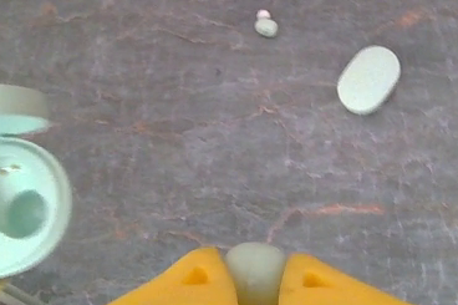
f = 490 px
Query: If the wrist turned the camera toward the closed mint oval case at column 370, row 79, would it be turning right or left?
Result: Right.
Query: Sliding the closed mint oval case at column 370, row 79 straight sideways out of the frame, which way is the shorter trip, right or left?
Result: Right.
